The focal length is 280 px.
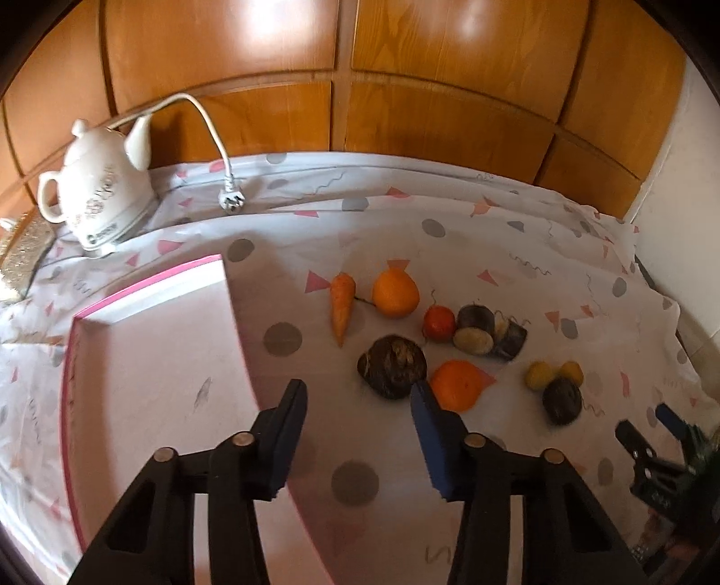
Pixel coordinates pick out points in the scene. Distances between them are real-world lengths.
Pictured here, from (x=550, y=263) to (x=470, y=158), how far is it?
8.67 inches

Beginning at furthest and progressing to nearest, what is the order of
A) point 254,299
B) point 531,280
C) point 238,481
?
point 531,280 > point 254,299 > point 238,481

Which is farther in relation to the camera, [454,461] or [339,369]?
[339,369]

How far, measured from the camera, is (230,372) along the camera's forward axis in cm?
18.7

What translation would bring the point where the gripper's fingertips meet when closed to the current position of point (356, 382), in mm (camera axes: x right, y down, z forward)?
(0, 16, 68)

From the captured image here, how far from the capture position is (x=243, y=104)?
28.9cm

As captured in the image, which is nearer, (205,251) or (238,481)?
(238,481)

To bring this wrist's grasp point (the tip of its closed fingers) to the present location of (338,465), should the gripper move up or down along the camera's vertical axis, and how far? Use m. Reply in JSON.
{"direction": "down", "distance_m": 0.064}

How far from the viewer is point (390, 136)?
359 mm

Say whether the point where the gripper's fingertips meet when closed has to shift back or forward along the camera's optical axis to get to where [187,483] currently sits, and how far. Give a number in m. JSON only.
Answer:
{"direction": "back", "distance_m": 0.070}

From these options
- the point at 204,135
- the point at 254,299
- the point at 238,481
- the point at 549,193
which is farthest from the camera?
the point at 549,193

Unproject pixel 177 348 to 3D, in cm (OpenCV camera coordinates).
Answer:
(-14.9, 2.9, 19.3)

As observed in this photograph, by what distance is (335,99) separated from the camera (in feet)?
1.010

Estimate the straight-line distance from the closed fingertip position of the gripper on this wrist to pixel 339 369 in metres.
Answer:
0.074

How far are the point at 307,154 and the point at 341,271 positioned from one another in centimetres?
22.8

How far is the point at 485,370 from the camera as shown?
0.214 m

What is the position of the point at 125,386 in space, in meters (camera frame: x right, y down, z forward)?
(-0.196, 0.062, 0.165)

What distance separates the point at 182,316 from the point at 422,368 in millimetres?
206

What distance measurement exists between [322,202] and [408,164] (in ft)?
0.591

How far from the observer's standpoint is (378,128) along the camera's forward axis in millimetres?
348

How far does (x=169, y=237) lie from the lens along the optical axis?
248mm

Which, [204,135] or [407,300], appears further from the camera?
[204,135]

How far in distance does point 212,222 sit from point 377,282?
19.2cm

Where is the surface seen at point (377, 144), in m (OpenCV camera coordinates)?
(0.031, -0.262, 0.370)

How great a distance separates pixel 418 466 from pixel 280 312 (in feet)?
0.532

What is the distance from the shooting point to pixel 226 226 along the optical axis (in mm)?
264

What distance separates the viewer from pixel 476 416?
189mm
